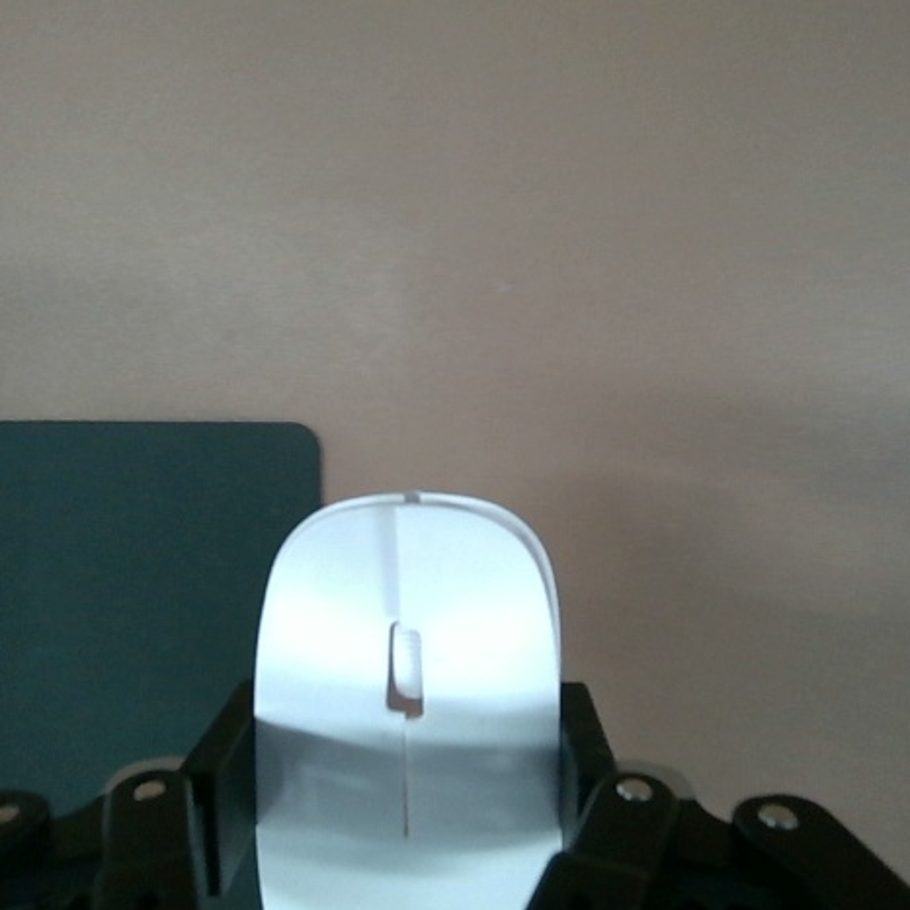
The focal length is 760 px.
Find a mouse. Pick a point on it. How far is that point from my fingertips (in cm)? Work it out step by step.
Where the fingertips would meet: at (411, 743), depth: about 16.4 cm
Mouse: at (407, 672), depth: about 13.4 cm
Ahead = object depth - fingertip depth = 13.4 - 16.4 = -3.0 cm
Right of the fingertips: about 0.1 cm
Down from the fingertips: about -2.4 cm
Total distance = sqrt(ahead^2 + right^2 + down^2) = sqrt((-3.0)^2 + 0.1^2 + (-2.4)^2) = 3.8 cm
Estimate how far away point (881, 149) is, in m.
0.244
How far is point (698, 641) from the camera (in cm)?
26.9
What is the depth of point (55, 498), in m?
0.287
